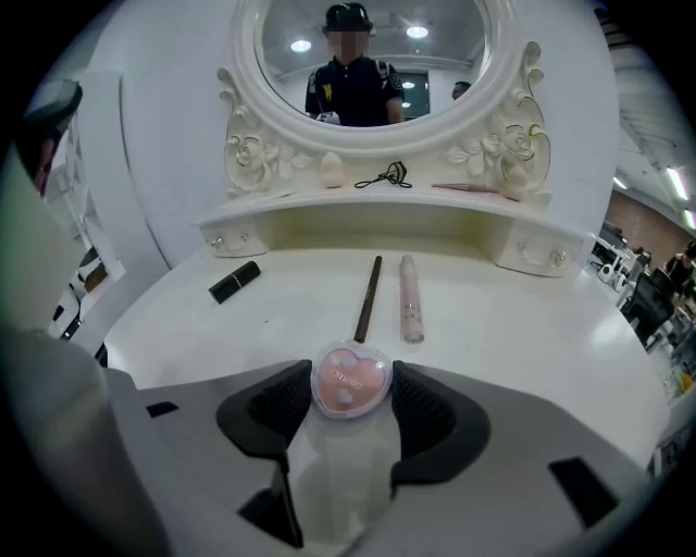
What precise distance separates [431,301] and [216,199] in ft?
1.988

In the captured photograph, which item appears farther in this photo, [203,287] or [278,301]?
[203,287]

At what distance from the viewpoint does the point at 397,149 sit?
221mm

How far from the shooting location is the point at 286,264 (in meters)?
0.251

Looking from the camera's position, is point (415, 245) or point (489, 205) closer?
point (489, 205)

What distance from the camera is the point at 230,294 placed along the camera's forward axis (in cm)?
19.5

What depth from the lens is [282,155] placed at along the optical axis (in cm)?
26.9

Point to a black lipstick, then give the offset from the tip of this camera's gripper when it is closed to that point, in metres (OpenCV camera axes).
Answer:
(235, 281), offset (-0.151, -0.051, 0.092)

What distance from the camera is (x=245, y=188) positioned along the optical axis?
12.50 inches

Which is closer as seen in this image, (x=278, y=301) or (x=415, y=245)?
(x=278, y=301)

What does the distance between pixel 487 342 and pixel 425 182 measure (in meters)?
0.264

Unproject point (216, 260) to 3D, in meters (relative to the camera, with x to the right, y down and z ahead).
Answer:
(-0.294, -0.043, 0.302)

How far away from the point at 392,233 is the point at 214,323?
0.321 m

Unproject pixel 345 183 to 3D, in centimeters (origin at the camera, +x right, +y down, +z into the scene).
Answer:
(-1.0, -16.9, 26.3)

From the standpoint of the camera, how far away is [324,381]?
0.092m

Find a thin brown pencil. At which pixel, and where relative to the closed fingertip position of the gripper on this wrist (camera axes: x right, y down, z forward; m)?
(369, 297), offset (0.026, -0.035, 0.062)

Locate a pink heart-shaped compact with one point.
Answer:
(350,381)

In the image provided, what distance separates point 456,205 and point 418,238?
4.93 inches

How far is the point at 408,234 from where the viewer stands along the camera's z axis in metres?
0.302

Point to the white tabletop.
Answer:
[522, 326]

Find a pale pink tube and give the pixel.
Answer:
[410, 298]

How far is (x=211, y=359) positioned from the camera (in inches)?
4.88
